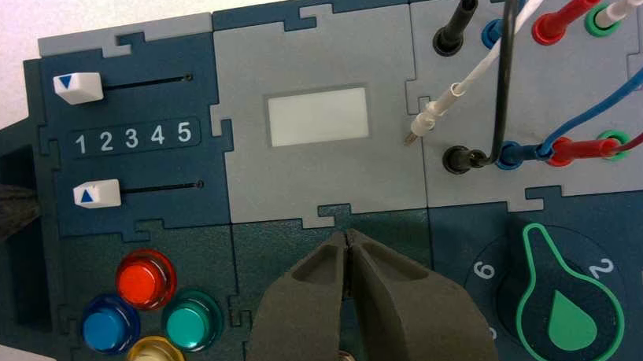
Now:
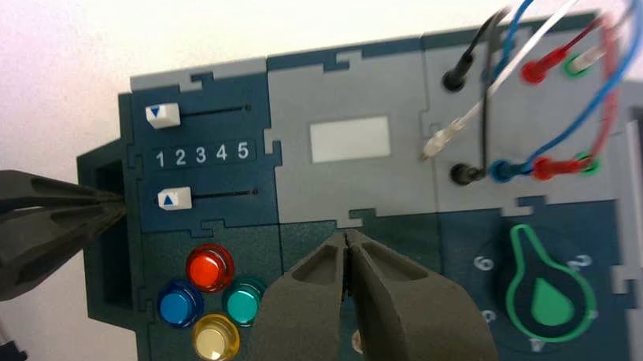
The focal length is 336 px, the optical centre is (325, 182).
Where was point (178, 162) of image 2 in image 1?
[103, 147]
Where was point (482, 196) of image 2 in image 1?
[483, 186]
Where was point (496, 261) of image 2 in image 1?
[499, 268]
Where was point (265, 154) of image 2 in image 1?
[212, 136]
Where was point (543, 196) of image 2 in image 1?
[559, 186]
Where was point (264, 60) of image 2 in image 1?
[208, 16]
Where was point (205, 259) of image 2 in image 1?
[140, 268]
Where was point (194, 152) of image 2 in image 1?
[122, 135]
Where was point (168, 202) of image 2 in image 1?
[86, 199]
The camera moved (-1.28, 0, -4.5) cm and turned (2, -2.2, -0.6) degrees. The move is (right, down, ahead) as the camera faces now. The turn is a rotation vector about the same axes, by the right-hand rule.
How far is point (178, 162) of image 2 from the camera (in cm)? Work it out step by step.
Same point in image 1: (103, 147)
Lens distortion: small
Corrected for the turn = (103, 147) rotated by (-2, 2.2, 0.6) degrees = (122, 157)
Shift in x = 122 − 178 = -56 px
Pixels from centre = 122 − 325 = -203 px
Depth = (focal length × move right − pixels from centre × move ahead) ÷ shift = (336 × (-1.28) − (-203) × (-4.5)) ÷ (-56) = (-430.08 − 913.5) ÷ (-56) = -1343.58 ÷ (-56) = 24.0 cm
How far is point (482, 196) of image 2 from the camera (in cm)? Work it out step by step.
Same point in image 1: (483, 186)
Lens distortion: small
Corrected for the turn = (483, 186) rotated by (-2, 2.2, 0.6) degrees = (499, 200)
Shift in x = 499 − 482 = 17 px
Pixels from centre = 499 − 325 = 174 px
Depth = (focal length × move right − pixels from centre × move ahead) ÷ shift = (336 × (-1.28) − 174 × (-4.5)) ÷ 17 = (-430.08 − (-783)) ÷ 17 = 352.92 ÷ 17 = 20.8 cm
